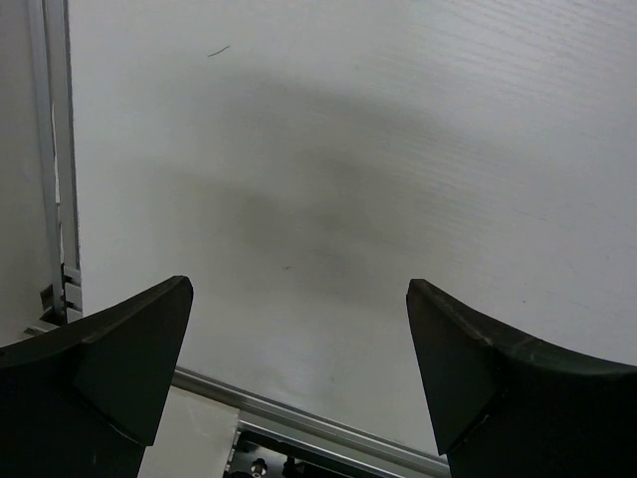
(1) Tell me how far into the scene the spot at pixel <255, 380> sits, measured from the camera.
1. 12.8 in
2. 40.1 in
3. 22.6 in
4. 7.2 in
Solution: 1
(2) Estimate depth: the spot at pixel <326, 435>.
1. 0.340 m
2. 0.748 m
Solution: 1
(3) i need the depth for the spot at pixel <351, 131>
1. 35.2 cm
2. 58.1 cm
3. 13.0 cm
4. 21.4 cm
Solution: 4
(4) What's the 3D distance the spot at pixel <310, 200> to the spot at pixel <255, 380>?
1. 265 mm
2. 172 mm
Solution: 2
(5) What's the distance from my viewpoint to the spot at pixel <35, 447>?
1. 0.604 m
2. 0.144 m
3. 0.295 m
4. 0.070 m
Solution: 4
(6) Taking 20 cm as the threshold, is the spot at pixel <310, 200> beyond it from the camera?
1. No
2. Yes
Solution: 2
